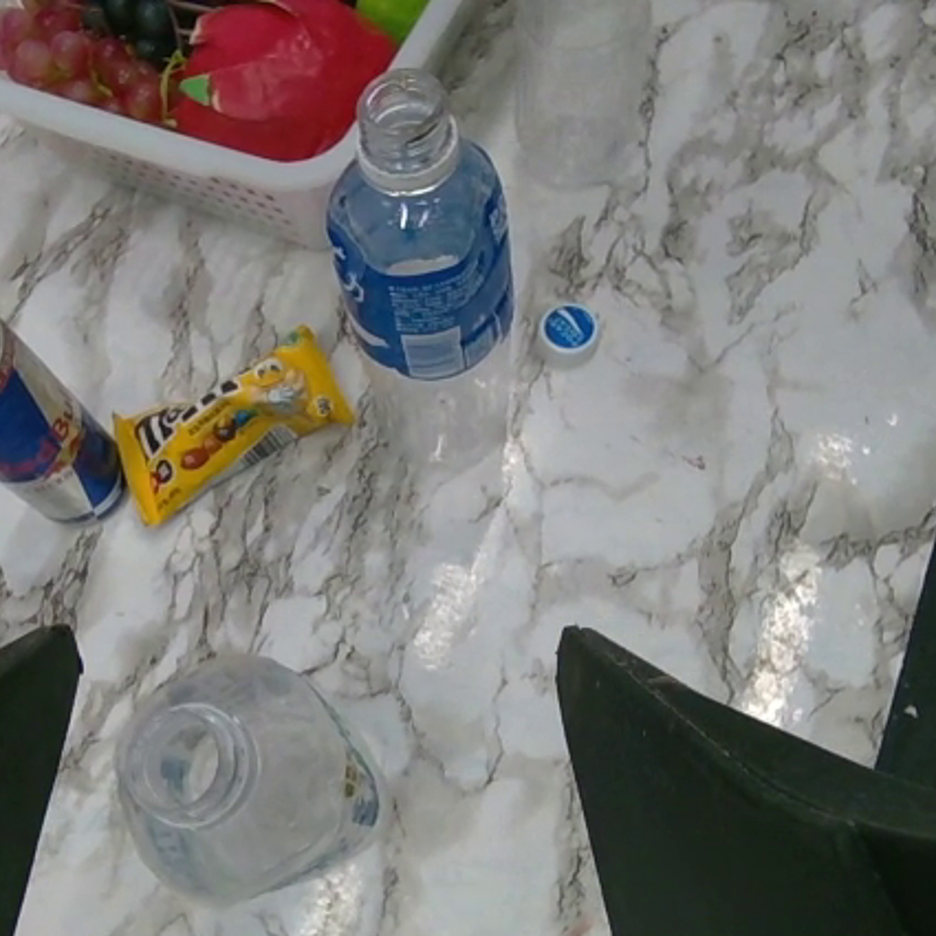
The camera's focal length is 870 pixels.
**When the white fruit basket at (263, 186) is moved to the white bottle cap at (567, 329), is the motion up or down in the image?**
down

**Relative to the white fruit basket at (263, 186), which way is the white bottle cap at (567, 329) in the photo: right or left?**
right

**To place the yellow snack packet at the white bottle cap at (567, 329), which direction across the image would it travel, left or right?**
right

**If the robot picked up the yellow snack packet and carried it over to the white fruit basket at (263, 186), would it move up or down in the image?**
up

